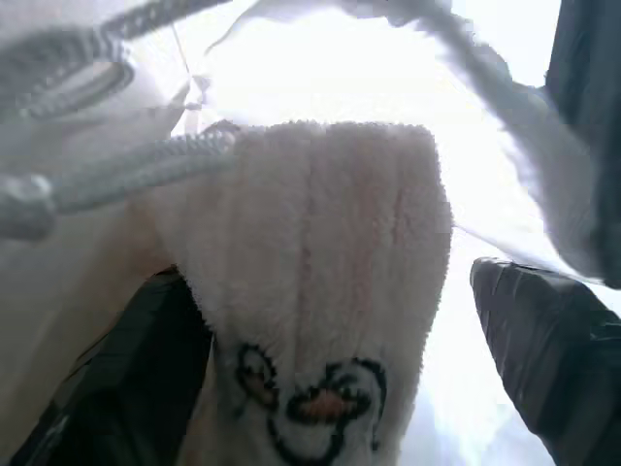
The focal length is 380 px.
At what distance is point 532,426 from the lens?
0.068 m

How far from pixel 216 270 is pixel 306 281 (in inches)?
0.61

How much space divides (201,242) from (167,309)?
0.013 meters

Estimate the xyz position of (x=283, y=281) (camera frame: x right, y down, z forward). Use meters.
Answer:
(-0.004, 0.008, 0.066)

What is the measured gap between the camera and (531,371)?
6.9 centimetres

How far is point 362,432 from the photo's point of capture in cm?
6.8

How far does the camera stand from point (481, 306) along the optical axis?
0.280 ft

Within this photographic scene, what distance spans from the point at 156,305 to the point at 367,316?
0.116 feet

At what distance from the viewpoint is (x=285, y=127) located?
6.8 cm

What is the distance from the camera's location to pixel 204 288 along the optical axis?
0.232 ft

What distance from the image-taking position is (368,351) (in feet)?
0.217

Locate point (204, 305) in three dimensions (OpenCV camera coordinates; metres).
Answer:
(-0.019, 0.013, 0.073)

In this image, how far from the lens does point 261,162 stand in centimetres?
6.3

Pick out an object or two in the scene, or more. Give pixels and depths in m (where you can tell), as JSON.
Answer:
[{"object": "cords", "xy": [117, 165]}, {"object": "towel", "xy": [320, 282], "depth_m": 0.068}]

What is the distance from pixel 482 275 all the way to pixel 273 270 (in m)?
0.049
